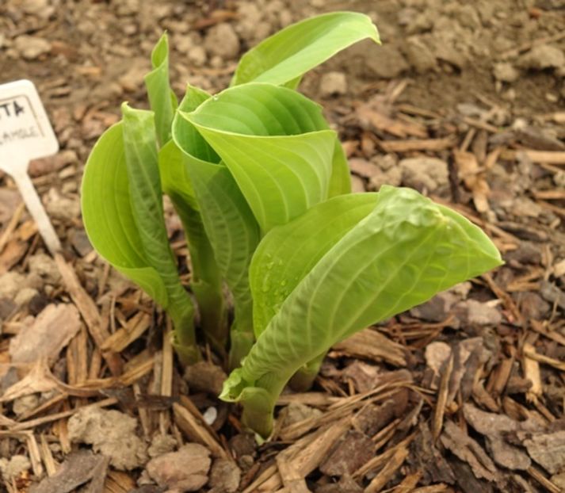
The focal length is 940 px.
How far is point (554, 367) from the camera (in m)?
0.553
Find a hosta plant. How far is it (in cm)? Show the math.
Position in the image: (266, 218)
Edges: (124, 107), (396, 313)
Size in pixels = √((396 - 124)² + (313 - 107)²) = 341 px
Real size ≈ 15.5 cm
Depth = focal length · real size / size in pixels = 940 · 15.5 / 341 = 42.7 cm
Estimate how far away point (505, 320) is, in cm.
57.7
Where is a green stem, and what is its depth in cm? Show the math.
Position in the image: (204, 277)
Edges: (181, 196), (222, 354)
Size in pixels = √((222 - 181)² + (354 - 196)²) = 163 px
Real size ≈ 9.1 cm
Depth = focal length · real size / size in pixels = 940 · 9.1 / 163 = 52.5 cm
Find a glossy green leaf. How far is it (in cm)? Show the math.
Position in the image: (220, 218)
Edges: (189, 87), (246, 351)
Size in pixels = √((246 - 189)² + (351 - 87)²) = 270 px
Real size ≈ 12.7 cm
Depth = focal length · real size / size in pixels = 940 · 12.7 / 270 = 44.2 cm
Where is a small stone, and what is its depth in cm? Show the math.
Position in the image: (109, 436)
Edges: (74, 414), (154, 460)
Size in pixels = √((154 - 74)² + (460 - 414)²) = 92 px
Real size ≈ 4.9 cm
Depth = focal length · real size / size in pixels = 940 · 4.9 / 92 = 50.1 cm
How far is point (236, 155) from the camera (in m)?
0.390
